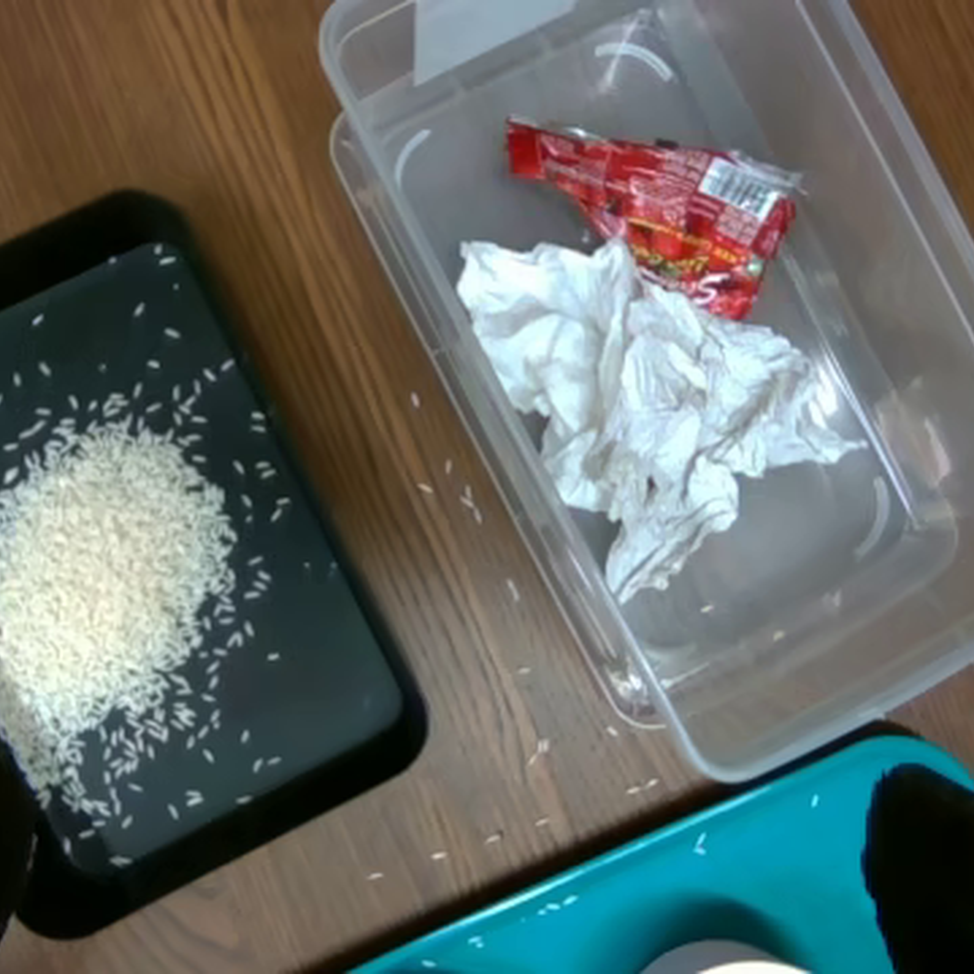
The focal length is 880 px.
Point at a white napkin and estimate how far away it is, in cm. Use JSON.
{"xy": [669, 390], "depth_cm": 38.1}
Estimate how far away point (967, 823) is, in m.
0.079
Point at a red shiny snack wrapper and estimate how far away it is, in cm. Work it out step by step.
Location: (699, 206)
Endpoints: (507, 149), (775, 251)
Apparent size = sqrt((775 - 507)^2 + (251 - 149)^2) = 287 px
True size ≈ 12.8 cm
Depth = focal length * true size / apparent size = 880 * 12.8 / 287 = 39.2 cm
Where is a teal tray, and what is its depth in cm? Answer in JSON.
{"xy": [748, 875], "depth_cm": 41.7}
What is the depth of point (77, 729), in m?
0.390
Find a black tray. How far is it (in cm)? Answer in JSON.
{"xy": [315, 688], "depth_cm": 40.3}
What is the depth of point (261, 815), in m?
0.396
